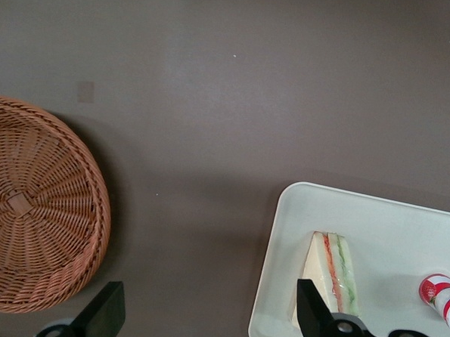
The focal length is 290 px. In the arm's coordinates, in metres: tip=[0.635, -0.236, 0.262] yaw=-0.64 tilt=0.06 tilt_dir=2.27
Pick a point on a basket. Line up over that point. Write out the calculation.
Basket: pixel (49, 214)
Spot straight below the gripper: (230, 186)
Offset right in the picture ≈ -0.264 m
Offset up in the picture ≈ -0.039 m
Picture right, in the arm's axes = (cos(yaw), sin(yaw)) = (cos(-0.64), sin(-0.64)) = (0.802, -0.597)
Picture up, in the arm's axes = (-sin(yaw), cos(yaw)) = (0.597, 0.802)
Move = offset right * picture right + offset up * picture up = -0.264 * (0.802, -0.597) + (-0.039) * (0.597, 0.802) = (-0.235, 0.126) m
New position = tip + move = (0.635, -0.236) + (-0.235, 0.126) = (0.400, -0.110) m
Length of the move = sqrt((-0.235)^2 + 0.126^2) = 0.267 m
Already lined up (within 0.02 m)? 0.267 >= 0.02, so no
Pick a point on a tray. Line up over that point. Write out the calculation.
Tray: pixel (400, 242)
Spot straight below the gripper: (230, 186)
Offset right in the picture ≈ 0.242 m
Offset up in the picture ≈ -0.082 m
Picture right, in the arm's axes = (cos(yaw), sin(yaw)) = (cos(-0.64), sin(-0.64)) = (0.802, -0.597)
Picture up, in the arm's axes = (-sin(yaw), cos(yaw)) = (0.597, 0.802)
Move = offset right * picture right + offset up * picture up = 0.242 * (0.802, -0.597) + (-0.082) * (0.597, 0.802) = (0.145, -0.210) m
New position = tip + move = (0.635, -0.236) + (0.145, -0.210) = (0.780, -0.446) m
Length of the move = sqrt(0.145^2 + (-0.210)^2) = 0.255 m
Already lined up (within 0.02 m)? 0.255 >= 0.02, so no
